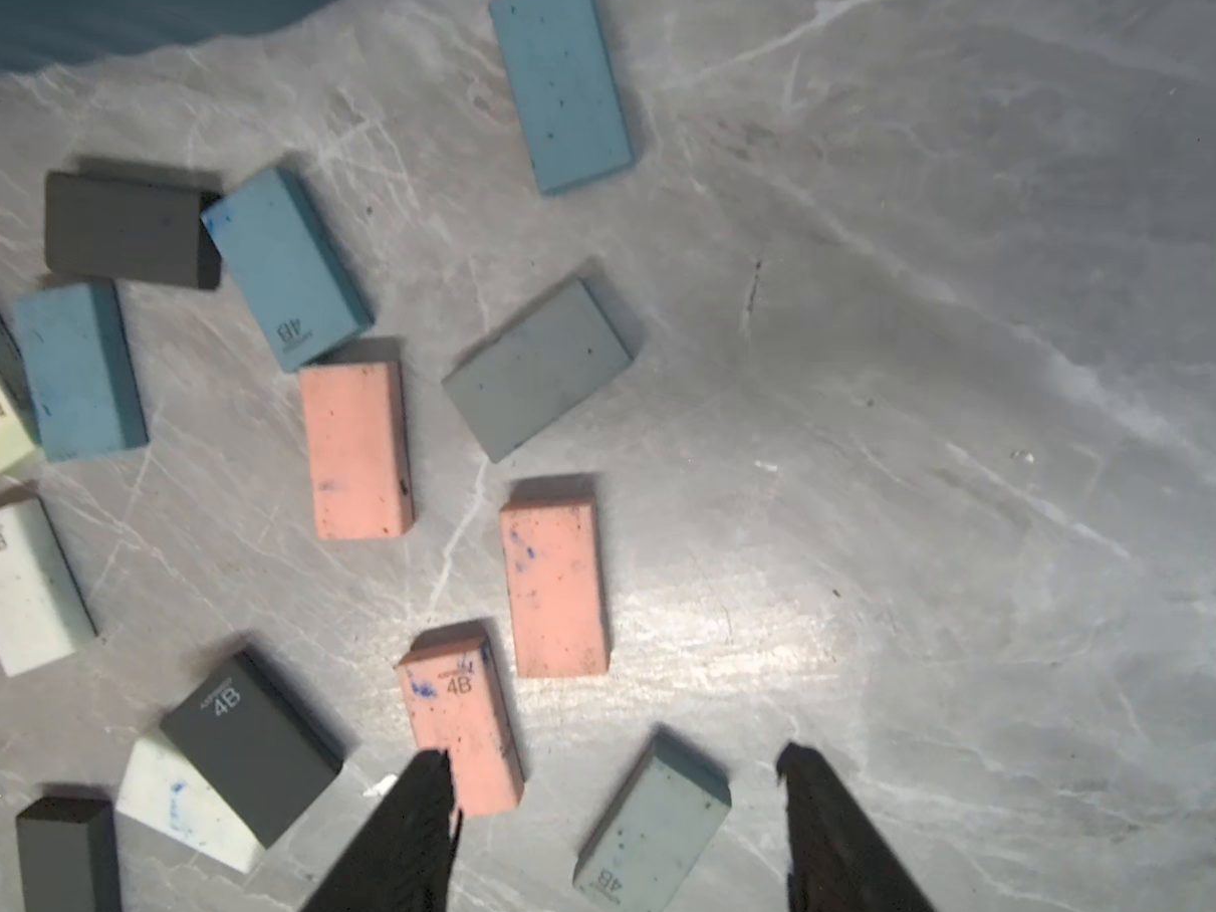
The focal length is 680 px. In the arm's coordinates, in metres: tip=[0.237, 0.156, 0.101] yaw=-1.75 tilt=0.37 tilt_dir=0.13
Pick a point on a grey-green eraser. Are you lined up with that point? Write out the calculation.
Grey-green eraser: at (654, 843)
Spot straight below the gripper: (662, 563)
Gap right in the image: about -0.001 m
Gap up in the image: about -0.072 m
Image right, in the arm's axes = (cos(yaw), sin(yaw)) = (cos(-1.75), sin(-1.75)) = (-0.178, -0.984)
Image up, in the arm's axes = (-sin(yaw), cos(yaw)) = (0.984, -0.178)
Move = gap right * image right + gap up * image up = -0.001 * (-0.178, -0.984) + (-0.072) * (0.984, -0.178) = (-0.071, 0.014) m
Target = tip + move = (0.237, 0.156) + (-0.071, 0.014) = (0.166, 0.170) m
Distance to move = sqrt((-0.071)^2 + 0.014^2) = 0.072 m
Lined up (within 0.02 m)? 0.072 >= 0.02, so no
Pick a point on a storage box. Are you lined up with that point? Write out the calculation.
Storage box: at (41, 14)
Spot straight below the gripper: (662, 563)
Gap right in the image: about -0.125 m
Gap up in the image: about 0.119 m
Image right, in the arm's axes = (cos(yaw), sin(yaw)) = (cos(-1.75), sin(-1.75)) = (-0.178, -0.984)
Image up, in the arm's axes = (-sin(yaw), cos(yaw)) = (0.984, -0.178)
Move = gap right * image right + gap up * image up = -0.125 * (-0.178, -0.984) + 0.119 * (0.984, -0.178) = (0.139, 0.102) m
Target = tip + move = (0.237, 0.156) + (0.139, 0.102) = (0.376, 0.258) m
Distance to move = sqrt(0.139^2 + 0.102^2) = 0.172 m
Lined up (within 0.02 m)? 0.172 >= 0.02, so no
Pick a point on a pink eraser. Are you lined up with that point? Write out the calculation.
Pink eraser: at (462, 715)
Spot straight below the gripper: (662, 563)
Gap right in the image: about -0.054 m
Gap up in the image: about -0.039 m
Image right, in the arm's axes = (cos(yaw), sin(yaw)) = (cos(-1.75), sin(-1.75)) = (-0.178, -0.984)
Image up, in the arm's axes = (-sin(yaw), cos(yaw)) = (0.984, -0.178)
Move = gap right * image right + gap up * image up = -0.054 * (-0.178, -0.984) + (-0.039) * (0.984, -0.178) = (-0.029, 0.060) m
Target = tip + move = (0.237, 0.156) + (-0.029, 0.060) = (0.208, 0.216) m
Distance to move = sqrt((-0.029)^2 + 0.060^2) = 0.067 m
Lined up (within 0.02 m)? 0.067 >= 0.02, so no
